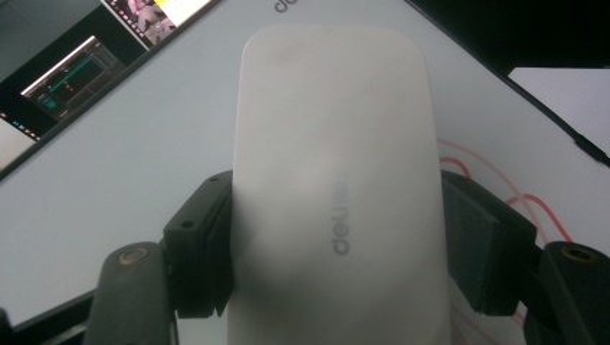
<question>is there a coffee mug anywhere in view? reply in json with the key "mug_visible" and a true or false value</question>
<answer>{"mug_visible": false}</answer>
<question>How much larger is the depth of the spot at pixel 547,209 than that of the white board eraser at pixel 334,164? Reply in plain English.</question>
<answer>Roughly 3.3 centimeters farther from the camera.</answer>
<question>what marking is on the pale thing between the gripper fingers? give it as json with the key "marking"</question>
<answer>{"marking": "grey brand lettering"}</answer>
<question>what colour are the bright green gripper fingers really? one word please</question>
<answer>black</answer>
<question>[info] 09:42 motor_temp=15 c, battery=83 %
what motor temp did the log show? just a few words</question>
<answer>15 c</answer>
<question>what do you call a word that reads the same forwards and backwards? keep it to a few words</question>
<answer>a palindrome</answer>
